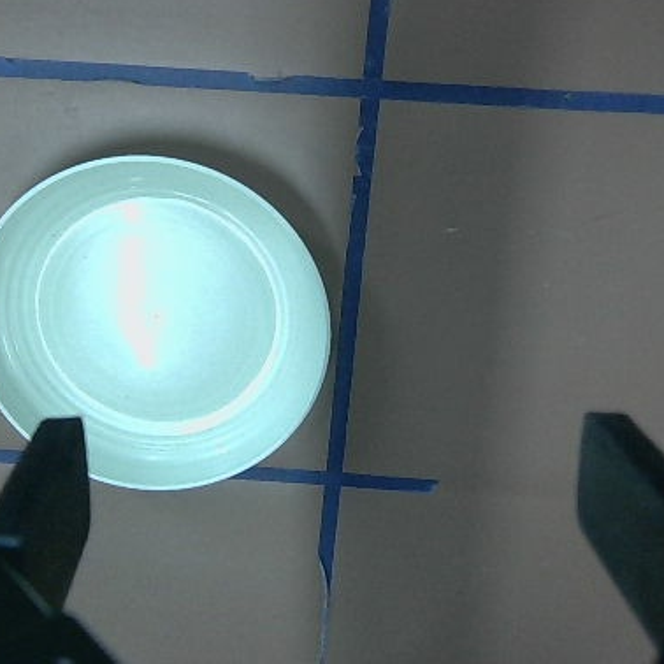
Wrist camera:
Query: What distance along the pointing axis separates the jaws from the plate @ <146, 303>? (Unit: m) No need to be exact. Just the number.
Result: 0.29
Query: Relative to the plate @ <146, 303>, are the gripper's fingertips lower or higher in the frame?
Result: lower
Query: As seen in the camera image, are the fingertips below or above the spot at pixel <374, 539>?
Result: above
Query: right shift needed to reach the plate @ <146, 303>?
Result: no
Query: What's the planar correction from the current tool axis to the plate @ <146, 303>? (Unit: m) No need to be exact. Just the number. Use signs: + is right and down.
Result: [-0.09, 0.06]
